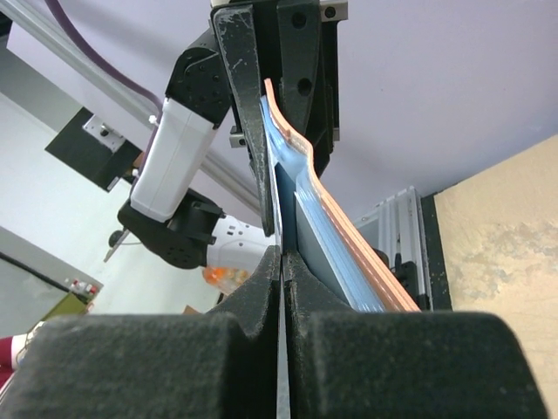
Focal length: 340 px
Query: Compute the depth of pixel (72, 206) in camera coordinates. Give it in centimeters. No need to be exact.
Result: 258 centimeters
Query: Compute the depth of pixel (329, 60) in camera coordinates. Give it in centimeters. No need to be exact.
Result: 22 centimeters
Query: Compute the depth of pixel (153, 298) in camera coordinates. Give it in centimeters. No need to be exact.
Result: 274 centimeters
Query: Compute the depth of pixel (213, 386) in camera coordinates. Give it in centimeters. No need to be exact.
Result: 3 centimeters
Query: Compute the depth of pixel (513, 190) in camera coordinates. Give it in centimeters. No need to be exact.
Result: 54 centimeters
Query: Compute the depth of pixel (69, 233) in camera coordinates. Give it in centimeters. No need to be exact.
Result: 253 centimeters
